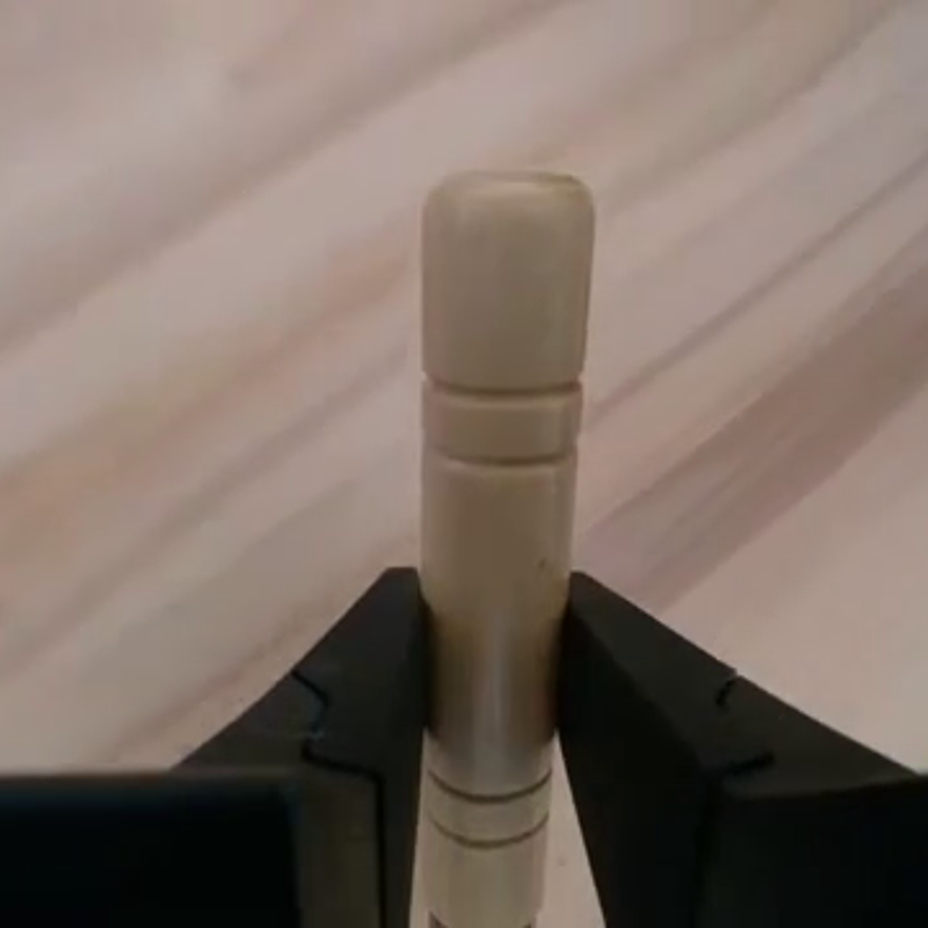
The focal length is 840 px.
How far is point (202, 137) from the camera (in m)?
0.201
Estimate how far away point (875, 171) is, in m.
0.234
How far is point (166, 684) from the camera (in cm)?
18.7
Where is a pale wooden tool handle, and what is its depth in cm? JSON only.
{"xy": [506, 220], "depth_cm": 7.7}
